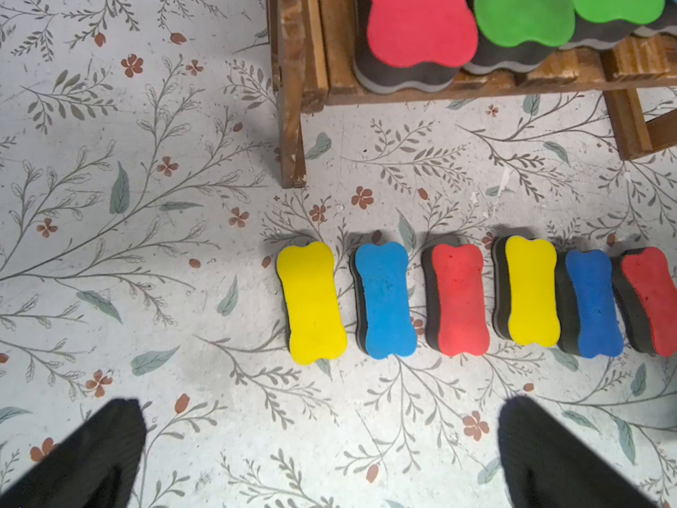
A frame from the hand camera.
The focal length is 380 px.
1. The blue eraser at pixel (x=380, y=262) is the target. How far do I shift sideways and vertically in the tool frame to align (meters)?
You'd move 0.046 m to the right and 0.065 m down.
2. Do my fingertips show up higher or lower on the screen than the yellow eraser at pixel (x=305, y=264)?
In the image, the fingertips appear lower than the yellow eraser at pixel (x=305, y=264).
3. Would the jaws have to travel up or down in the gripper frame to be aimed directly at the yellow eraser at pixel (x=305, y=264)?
It's down in the gripper's frame.
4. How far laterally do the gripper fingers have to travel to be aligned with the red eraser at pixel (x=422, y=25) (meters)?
Around 0.035 m to the right.
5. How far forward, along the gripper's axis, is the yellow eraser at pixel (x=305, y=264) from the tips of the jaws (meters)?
0.146 m or so.
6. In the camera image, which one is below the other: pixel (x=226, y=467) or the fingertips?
Pixel (x=226, y=467) appears below the fingertips in the camera image.
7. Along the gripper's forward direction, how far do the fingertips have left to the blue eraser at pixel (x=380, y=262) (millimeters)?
About 153 mm along the axis.
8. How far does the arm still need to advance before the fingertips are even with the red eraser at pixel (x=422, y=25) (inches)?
The red eraser at pixel (x=422, y=25): 2.8 in.
